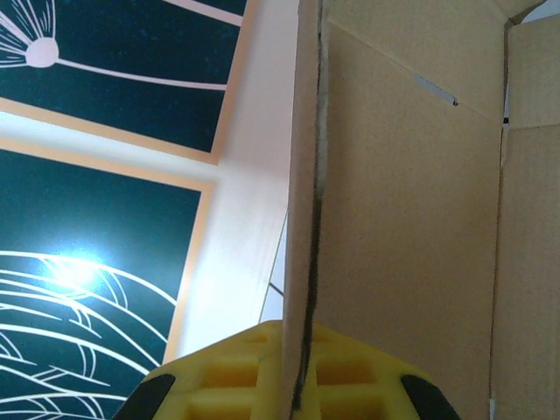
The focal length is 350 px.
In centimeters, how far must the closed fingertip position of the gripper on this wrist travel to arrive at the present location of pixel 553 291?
16.1

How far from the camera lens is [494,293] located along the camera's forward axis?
193 mm

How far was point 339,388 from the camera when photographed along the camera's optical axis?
61mm

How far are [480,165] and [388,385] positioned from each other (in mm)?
162

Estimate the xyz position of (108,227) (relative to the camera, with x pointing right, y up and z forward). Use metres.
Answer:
(-0.172, -0.016, 0.348)

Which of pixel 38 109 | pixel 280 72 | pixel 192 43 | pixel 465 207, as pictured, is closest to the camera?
pixel 465 207

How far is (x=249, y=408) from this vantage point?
0.186ft

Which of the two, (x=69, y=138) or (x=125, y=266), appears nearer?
(x=69, y=138)

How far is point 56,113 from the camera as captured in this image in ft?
1.02

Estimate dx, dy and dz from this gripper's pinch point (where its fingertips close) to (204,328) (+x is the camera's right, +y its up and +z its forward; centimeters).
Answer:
(-9.0, -10.6, 32.0)

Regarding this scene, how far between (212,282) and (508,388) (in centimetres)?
30.1

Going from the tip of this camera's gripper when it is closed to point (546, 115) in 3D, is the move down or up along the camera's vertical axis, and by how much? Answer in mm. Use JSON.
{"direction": "up", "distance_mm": 86}

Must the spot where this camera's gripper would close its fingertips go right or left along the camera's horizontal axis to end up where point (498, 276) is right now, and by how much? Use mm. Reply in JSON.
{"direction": "right", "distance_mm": 122}

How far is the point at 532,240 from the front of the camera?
0.18m

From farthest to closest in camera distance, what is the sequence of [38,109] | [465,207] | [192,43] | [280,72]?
[280,72], [192,43], [38,109], [465,207]

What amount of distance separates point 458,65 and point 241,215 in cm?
28.3

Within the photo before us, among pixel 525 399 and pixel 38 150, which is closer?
pixel 525 399

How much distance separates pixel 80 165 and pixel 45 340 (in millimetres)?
178

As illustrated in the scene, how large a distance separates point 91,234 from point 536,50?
1.241ft

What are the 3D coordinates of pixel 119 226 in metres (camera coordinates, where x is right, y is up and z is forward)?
(-0.162, -0.015, 0.352)

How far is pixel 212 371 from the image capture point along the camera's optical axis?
0.227 feet

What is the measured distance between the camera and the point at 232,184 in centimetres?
39.6

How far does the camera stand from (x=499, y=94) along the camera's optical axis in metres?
0.19

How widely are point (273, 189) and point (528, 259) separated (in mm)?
280

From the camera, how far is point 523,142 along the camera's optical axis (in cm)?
18.8

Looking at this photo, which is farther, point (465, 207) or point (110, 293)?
point (110, 293)

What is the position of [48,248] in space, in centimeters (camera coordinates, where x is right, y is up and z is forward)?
(-22.0, -3.5, 32.8)
